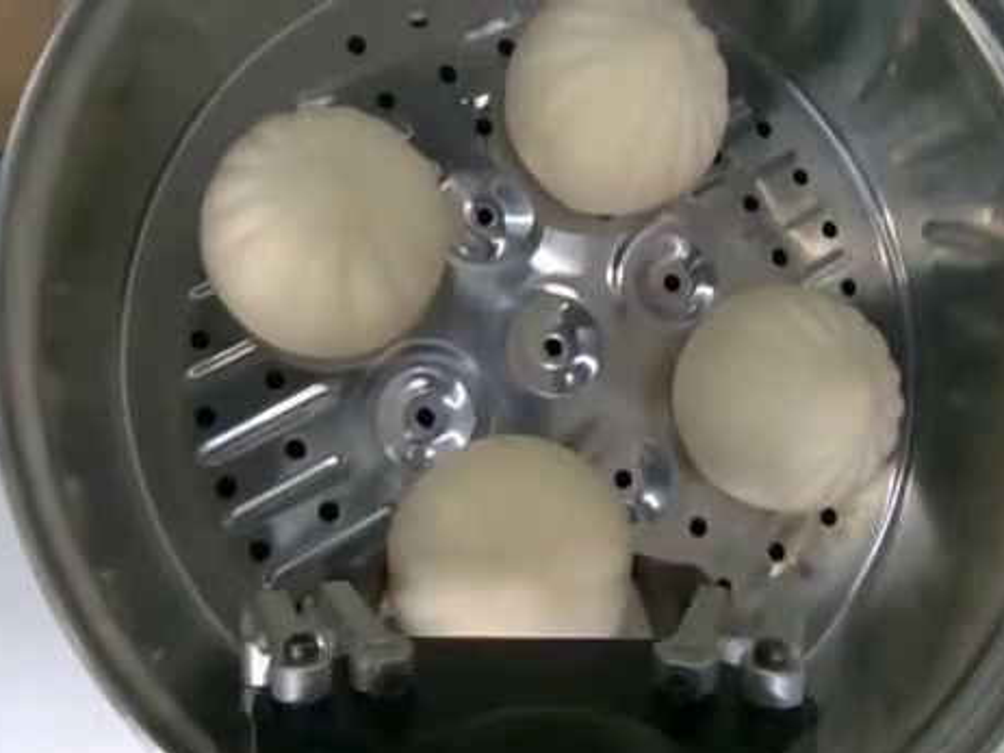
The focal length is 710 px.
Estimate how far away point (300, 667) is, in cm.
14.1
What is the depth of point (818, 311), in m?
0.218
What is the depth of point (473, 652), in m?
0.157
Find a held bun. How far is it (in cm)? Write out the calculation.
Pixel: (508, 534)
Opposite edges: (389, 537), (629, 537)
Size in pixels = 629 − 389 = 240 px
Actual size ≈ 7.9 cm
Depth = focal length × actual size ÷ size in pixels = 710 × 7.9 ÷ 240 = 23.4 cm
